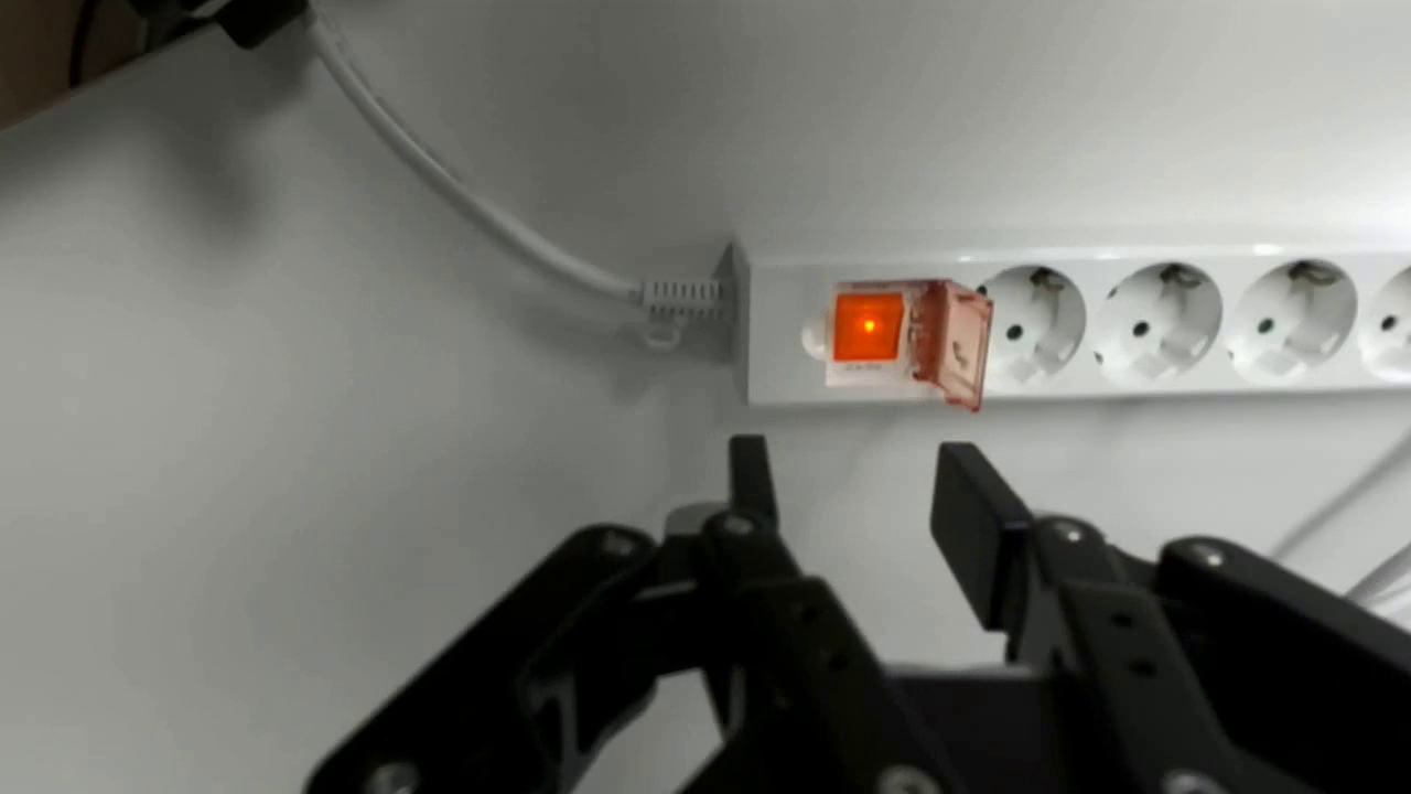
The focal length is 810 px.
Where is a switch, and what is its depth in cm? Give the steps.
Position in the image: (868, 329)
Opposite edges: (832, 327), (902, 327)
Apparent span = 902 - 832 = 70 px
Physical span ~ 2.2 cm
Depth = focal length * physical span / apparent span = 810 * 2.2 / 70 = 25.5 cm
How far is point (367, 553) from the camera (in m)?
0.314
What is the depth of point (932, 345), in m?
0.253
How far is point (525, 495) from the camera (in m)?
0.309
